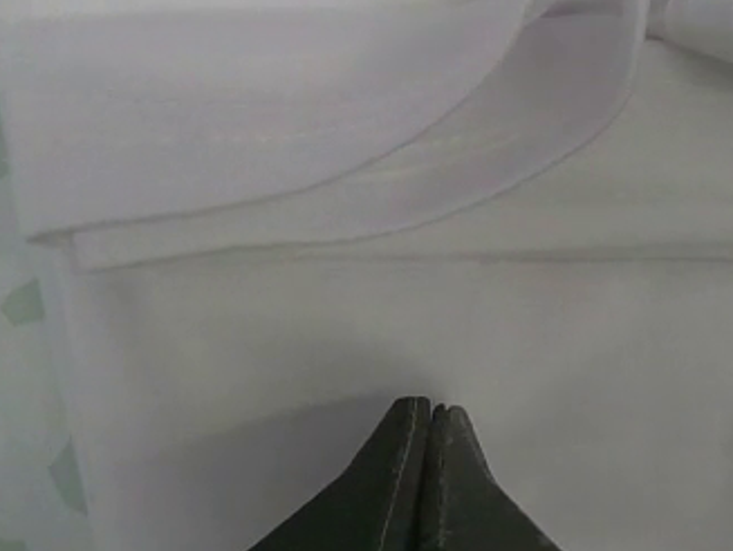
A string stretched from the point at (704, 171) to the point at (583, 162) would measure 1.0 inches.
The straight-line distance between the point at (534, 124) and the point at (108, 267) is 2.8 inches.
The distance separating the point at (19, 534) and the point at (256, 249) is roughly 2.5 inches.
